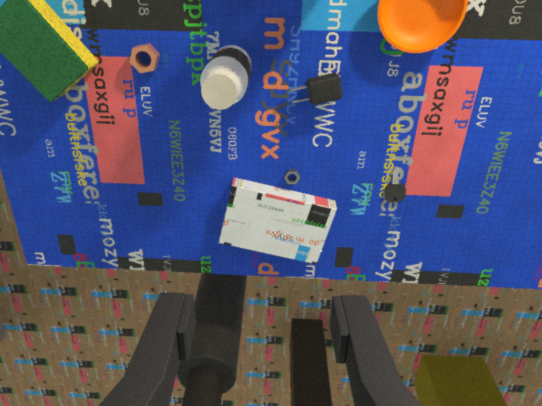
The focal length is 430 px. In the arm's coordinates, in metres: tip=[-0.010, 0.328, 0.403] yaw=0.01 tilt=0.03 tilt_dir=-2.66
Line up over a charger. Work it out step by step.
Charger: at (322, 89)
Going straight down, the gripper lands at: (275, 56)
Error right in the picture ≈ 0.048 m
Error up in the picture ≈ -0.027 m
Picture right, in the arm's axes = (cos(yaw), sin(yaw)) = (cos(0.01), sin(0.01)) = (1.000, 0.010)
Picture up, in the arm's axes = (-sin(yaw), cos(yaw)) = (-0.010, 1.000)
Move = error right * picture right + error up * picture up = 0.048 * (1.000, 0.010) + (-0.027) * (-0.010, 1.000) = (0.048, -0.027) m
New position = tip + move = (-0.010, 0.328) + (0.048, -0.027) = (0.038, 0.301) m
Length of the move = sqrt(0.048^2 + (-0.027)^2) = 0.055 m
Lined up already (within 0.02 m)? 0.055 >= 0.02, so no
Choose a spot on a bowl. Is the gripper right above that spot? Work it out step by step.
Bowl: at (422, 10)
Going straight down, the gripper lands at: (275, 56)
Error right in the picture ≈ 0.139 m
Error up in the picture ≈ 0.045 m
Picture right, in the arm's axes = (cos(yaw), sin(yaw)) = (cos(0.01), sin(0.01)) = (1.000, 0.010)
Picture up, in the arm's axes = (-sin(yaw), cos(yaw)) = (-0.010, 1.000)
Move = error right * picture right + error up * picture up = 0.139 * (1.000, 0.010) + 0.045 * (-0.010, 1.000) = (0.139, 0.046) m
New position = tip + move = (-0.010, 0.328) + (0.139, 0.046) = (0.129, 0.374) m
Length of the move = sqrt(0.139^2 + 0.046^2) = 0.146 m
Lined up (within 0.02 m)? 0.146 >= 0.02, so no
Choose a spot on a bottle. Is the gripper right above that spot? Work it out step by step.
Bottle: at (226, 77)
Going straight down, the gripper lands at: (275, 56)
Error right in the picture ≈ -0.040 m
Error up in the picture ≈ 0.002 m
Picture right, in the arm's axes = (cos(yaw), sin(yaw)) = (cos(0.01), sin(0.01)) = (1.000, 0.010)
Picture up, in the arm's axes = (-sin(yaw), cos(yaw)) = (-0.010, 1.000)
Move = error right * picture right + error up * picture up = -0.040 * (1.000, 0.010) + 0.002 * (-0.010, 1.000) = (-0.040, 0.002) m
New position = tip + move = (-0.010, 0.328) + (-0.040, 0.002) = (-0.050, 0.330) m
Length of the move = sqrt((-0.040)^2 + 0.002^2) = 0.040 m
Lined up (within 0.02 m)? 0.040 >= 0.02, so no
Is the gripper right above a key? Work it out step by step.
Key: at (395, 189)
Going straight down, the gripper lands at: (275, 56)
Error right in the picture ≈ 0.142 m
Error up in the picture ≈ -0.148 m
Picture right, in the arm's axes = (cos(yaw), sin(yaw)) = (cos(0.01), sin(0.01)) = (1.000, 0.010)
Picture up, in the arm's axes = (-sin(yaw), cos(yaw)) = (-0.010, 1.000)
Move = error right * picture right + error up * picture up = 0.142 * (1.000, 0.010) + (-0.148) * (-0.010, 1.000) = (0.143, -0.147) m
New position = tip + move = (-0.010, 0.328) + (0.143, -0.147) = (0.133, 0.181) m
Length of the move = sqrt(0.143^2 + (-0.147)^2) = 0.205 m
Lined up (within 0.02 m)? 0.205 >= 0.02, so no
